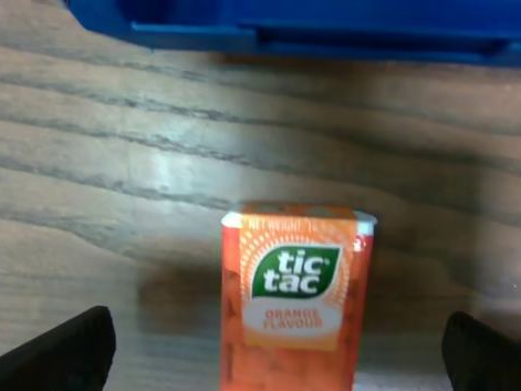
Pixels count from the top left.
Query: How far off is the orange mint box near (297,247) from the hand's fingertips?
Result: 2.6cm
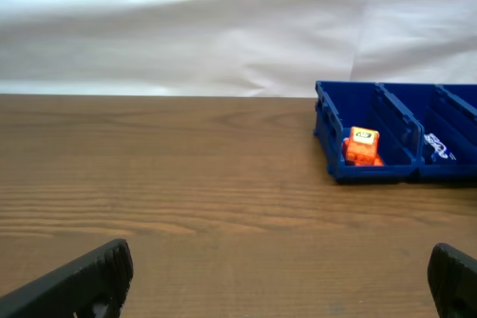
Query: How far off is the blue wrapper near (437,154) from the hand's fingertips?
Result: 37.4cm
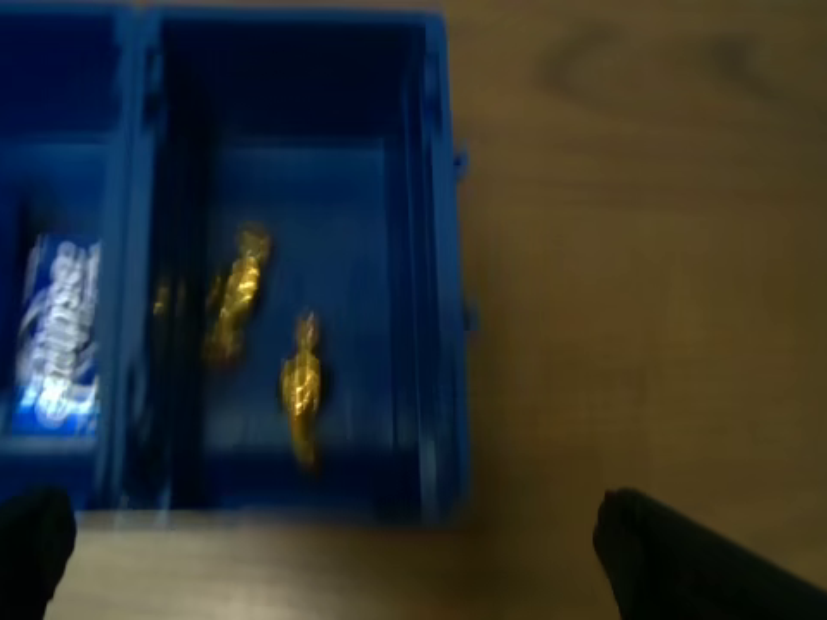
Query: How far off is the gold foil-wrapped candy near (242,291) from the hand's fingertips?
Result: 14.9cm
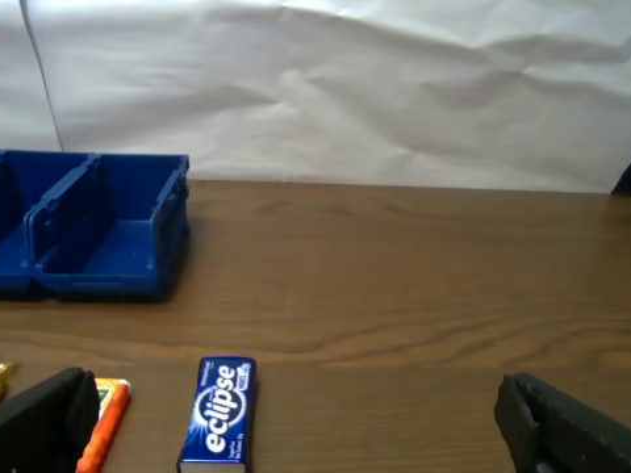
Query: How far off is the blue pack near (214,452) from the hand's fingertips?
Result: 16.6cm
